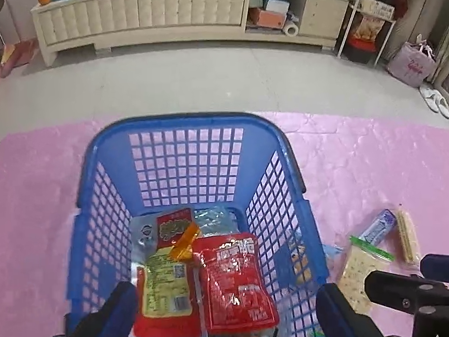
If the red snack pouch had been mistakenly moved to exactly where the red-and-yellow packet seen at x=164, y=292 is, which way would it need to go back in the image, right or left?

Right

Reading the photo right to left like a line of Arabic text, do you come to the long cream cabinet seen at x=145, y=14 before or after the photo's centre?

After

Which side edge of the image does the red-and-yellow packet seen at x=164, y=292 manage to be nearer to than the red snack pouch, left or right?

Left

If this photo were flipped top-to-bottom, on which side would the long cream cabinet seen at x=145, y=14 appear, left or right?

Left

